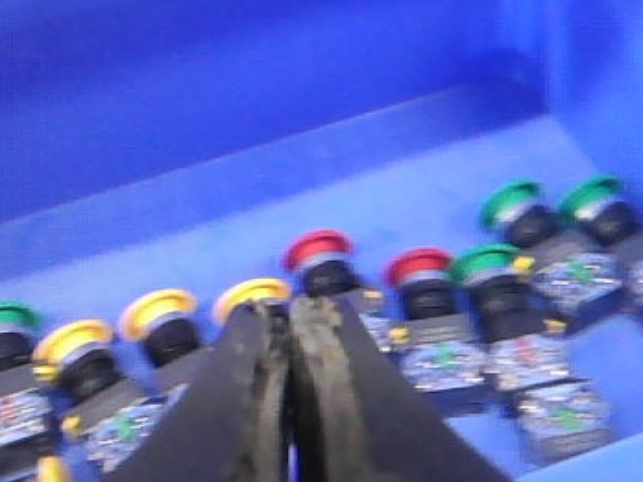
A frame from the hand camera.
From the camera's viewpoint, the farther of the surface at (130, 32) and the surface at (95, 191) is the surface at (95, 191).
Between the surface at (183, 442) and the surface at (268, 6), the greater distance from the camera belongs to the surface at (268, 6).
In the depth comparison of the surface at (531, 6) and the surface at (100, 409), the closer one is the surface at (100, 409).
In camera coordinates, the surface at (455, 19) has a depth of 530 millimetres.
A straight line from the surface at (455, 19) to the surface at (531, 6) would be 44 millimetres long.
